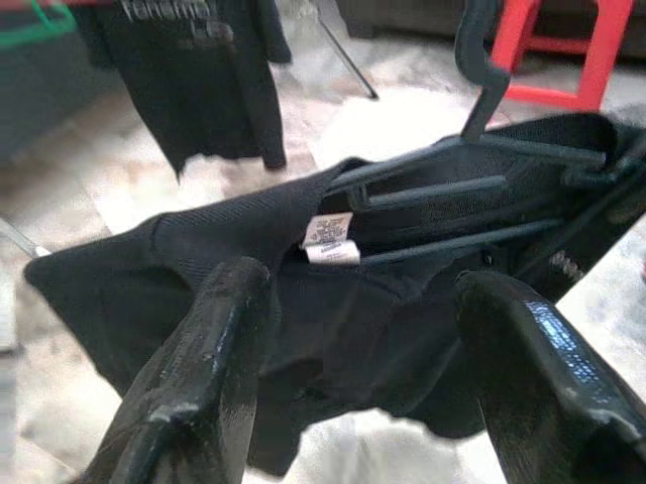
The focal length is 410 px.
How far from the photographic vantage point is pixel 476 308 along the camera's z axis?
0.087m

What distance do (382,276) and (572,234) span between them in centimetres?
11.6

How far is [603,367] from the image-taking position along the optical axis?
62 millimetres

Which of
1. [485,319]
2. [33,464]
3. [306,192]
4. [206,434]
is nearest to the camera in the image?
[206,434]

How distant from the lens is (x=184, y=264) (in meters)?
0.162

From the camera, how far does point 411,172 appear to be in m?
0.183

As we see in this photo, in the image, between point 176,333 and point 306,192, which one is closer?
point 176,333

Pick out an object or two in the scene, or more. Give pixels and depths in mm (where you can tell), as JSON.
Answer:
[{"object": "collar label", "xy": [328, 237], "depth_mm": 189}, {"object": "dark hanger", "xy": [474, 186]}]

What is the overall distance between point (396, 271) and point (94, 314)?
0.152 m

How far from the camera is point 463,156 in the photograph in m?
0.181

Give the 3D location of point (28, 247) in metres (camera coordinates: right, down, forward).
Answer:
(-0.533, 0.008, 0.729)

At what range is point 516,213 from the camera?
0.214 m

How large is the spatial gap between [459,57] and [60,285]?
0.683 feet

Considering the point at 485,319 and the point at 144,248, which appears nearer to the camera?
the point at 485,319

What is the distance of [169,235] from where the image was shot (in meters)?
0.166

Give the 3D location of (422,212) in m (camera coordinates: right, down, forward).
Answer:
(0.047, -0.015, 0.201)

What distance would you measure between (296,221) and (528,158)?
11.4cm

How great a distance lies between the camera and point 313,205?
6.38 inches
